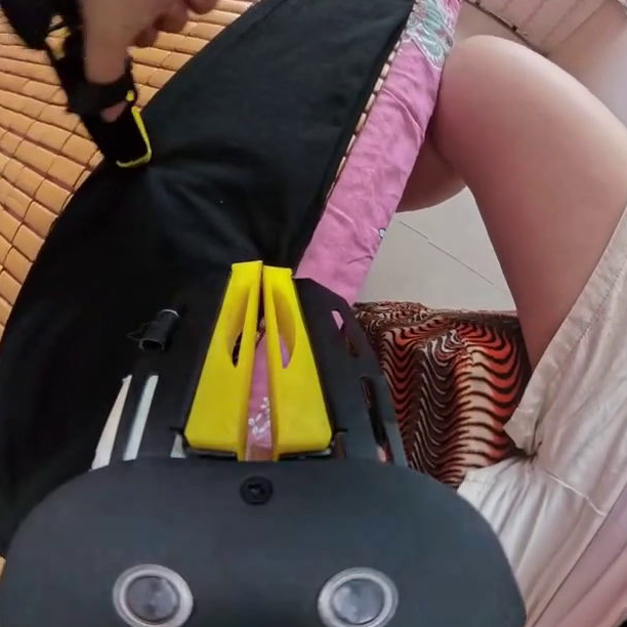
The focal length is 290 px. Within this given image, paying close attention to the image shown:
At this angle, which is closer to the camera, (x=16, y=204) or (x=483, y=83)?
(x=16, y=204)

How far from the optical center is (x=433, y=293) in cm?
104.2

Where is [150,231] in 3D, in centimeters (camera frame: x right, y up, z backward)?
(-15.3, 7.4, -23.4)

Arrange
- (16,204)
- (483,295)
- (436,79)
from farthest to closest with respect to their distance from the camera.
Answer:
(483,295) → (436,79) → (16,204)

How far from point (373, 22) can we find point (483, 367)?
46.0cm

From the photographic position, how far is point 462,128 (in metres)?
0.325

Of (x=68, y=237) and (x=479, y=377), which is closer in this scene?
(x=68, y=237)

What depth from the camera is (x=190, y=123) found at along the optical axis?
232 mm

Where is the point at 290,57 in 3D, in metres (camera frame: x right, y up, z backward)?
(-0.015, 0.287, -0.244)

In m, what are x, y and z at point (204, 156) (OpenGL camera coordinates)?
(-0.104, 0.151, -0.237)

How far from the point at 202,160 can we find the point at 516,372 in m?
0.444

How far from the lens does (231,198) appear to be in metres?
0.245

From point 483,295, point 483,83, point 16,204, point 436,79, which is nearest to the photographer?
point 16,204

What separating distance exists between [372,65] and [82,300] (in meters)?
0.419

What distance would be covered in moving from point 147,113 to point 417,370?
479 millimetres

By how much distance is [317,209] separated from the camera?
25.9cm

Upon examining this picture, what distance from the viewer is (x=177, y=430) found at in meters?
0.063

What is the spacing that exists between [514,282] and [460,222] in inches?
33.52

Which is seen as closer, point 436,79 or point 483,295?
point 436,79

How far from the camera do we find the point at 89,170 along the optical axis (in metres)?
0.230

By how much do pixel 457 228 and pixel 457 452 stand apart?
95.8cm

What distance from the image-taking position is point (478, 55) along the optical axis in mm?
266

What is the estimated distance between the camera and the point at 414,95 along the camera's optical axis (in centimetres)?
29.8
